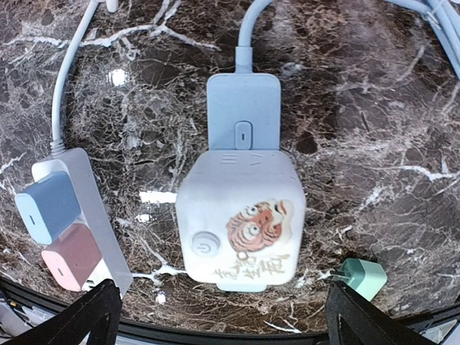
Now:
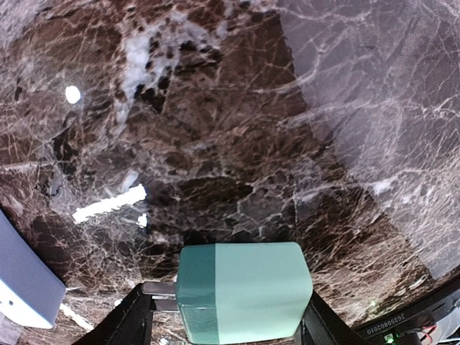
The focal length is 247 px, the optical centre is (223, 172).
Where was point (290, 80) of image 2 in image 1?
[403, 213]
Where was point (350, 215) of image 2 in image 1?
[397, 259]
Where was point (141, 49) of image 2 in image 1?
[378, 192]
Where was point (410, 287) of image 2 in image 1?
[401, 308]
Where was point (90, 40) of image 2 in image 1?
[367, 182]
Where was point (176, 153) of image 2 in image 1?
[367, 224]
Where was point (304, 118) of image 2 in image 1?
[401, 224]
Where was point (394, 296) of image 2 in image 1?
[393, 310]
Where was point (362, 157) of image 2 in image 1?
[409, 240]
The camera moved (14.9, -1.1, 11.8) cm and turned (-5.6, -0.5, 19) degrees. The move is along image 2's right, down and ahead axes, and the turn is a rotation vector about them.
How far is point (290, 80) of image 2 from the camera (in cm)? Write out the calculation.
Match in image 1: (403, 213)
Lens distortion: too large to triangulate
Depth ≈ 6.4 cm
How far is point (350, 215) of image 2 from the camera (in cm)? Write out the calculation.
Match in image 1: (397, 259)
Lens distortion: too large to triangulate
Depth ≈ 8.7 cm
